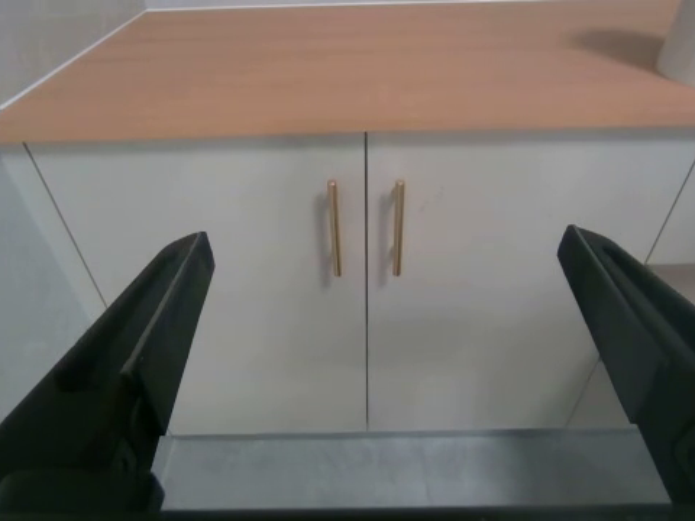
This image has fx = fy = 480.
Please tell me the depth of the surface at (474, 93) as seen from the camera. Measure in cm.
54.6 cm

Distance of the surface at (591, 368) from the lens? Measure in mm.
762 mm

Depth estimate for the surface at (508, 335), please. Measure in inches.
28.0 in

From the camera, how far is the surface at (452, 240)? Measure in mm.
595 mm

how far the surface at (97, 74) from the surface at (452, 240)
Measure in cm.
51.8 cm

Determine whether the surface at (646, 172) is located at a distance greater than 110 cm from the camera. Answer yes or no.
no

